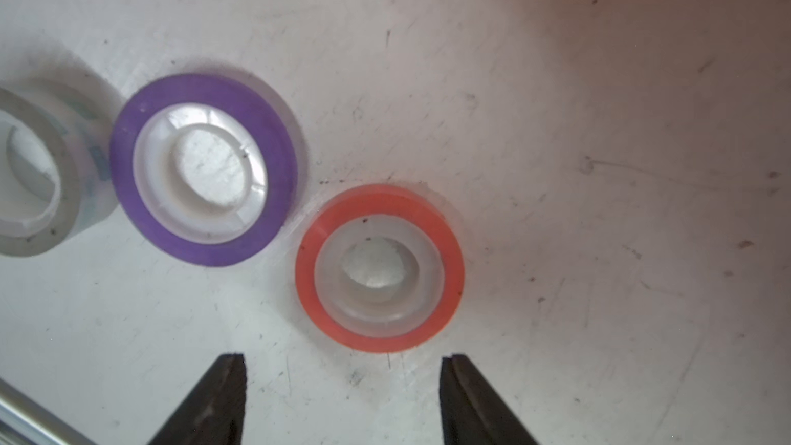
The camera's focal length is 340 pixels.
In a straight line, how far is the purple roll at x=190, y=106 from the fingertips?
roughly 8.4 cm

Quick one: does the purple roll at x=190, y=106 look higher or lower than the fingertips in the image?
higher

